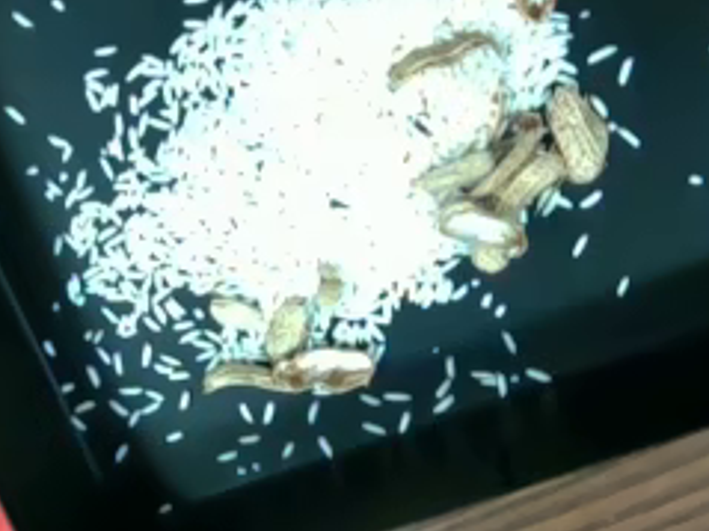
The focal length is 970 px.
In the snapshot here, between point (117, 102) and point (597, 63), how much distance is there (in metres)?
0.12

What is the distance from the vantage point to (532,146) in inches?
9.97

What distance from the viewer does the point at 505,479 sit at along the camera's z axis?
0.807 feet

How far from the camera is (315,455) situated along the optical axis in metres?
0.28

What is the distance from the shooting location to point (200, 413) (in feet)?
0.92

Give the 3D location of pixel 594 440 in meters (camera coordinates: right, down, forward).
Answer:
(0.058, 0.044, 0.246)

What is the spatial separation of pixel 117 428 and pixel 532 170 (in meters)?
0.14

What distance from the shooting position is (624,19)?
0.821 ft

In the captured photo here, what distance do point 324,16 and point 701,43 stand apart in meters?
0.09

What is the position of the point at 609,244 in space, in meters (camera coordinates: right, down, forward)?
(0.065, -0.005, 0.262)

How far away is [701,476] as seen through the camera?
0.28m

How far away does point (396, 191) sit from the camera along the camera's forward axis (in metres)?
0.26

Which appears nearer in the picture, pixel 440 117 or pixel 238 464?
pixel 440 117

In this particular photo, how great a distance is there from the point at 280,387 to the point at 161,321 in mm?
39

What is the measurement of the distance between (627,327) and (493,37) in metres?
0.08

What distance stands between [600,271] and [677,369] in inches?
1.25

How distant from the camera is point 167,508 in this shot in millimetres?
285

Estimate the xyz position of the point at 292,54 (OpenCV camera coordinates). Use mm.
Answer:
(-17, -55, 255)

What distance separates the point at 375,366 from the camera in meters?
0.27

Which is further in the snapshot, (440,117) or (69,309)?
(69,309)

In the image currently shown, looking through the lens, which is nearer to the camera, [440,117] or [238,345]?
[440,117]
